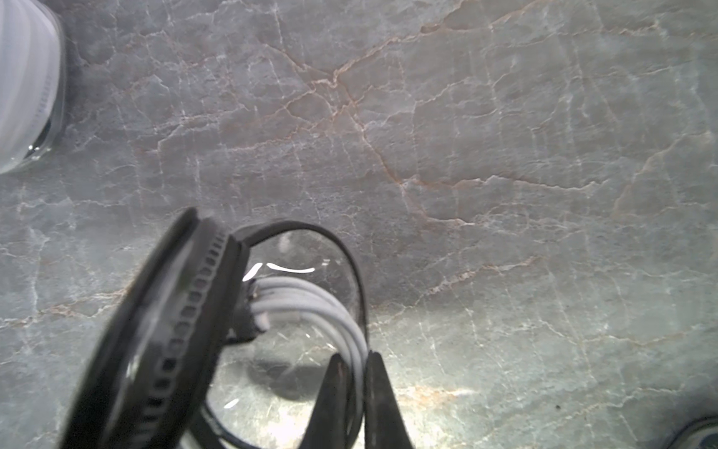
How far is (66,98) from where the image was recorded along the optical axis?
16.0 cm

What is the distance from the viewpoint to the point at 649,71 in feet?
0.48

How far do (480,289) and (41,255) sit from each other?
247 millimetres

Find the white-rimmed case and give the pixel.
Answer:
(14, 76)

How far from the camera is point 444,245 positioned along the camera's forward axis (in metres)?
0.15

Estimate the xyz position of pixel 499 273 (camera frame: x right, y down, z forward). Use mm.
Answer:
(72, 23, 147)

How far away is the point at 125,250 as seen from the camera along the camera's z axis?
0.510ft

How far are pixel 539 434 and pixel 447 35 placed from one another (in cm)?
19.7

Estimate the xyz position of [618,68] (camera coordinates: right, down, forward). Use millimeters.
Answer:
(136, -77, 148)

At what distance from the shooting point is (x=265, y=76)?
15.5 centimetres

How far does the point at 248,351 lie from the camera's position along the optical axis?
0.15 meters

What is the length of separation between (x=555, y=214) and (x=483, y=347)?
0.07 meters

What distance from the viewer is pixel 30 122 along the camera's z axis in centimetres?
14.6

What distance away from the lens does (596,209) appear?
0.480ft

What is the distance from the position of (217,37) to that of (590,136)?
212mm
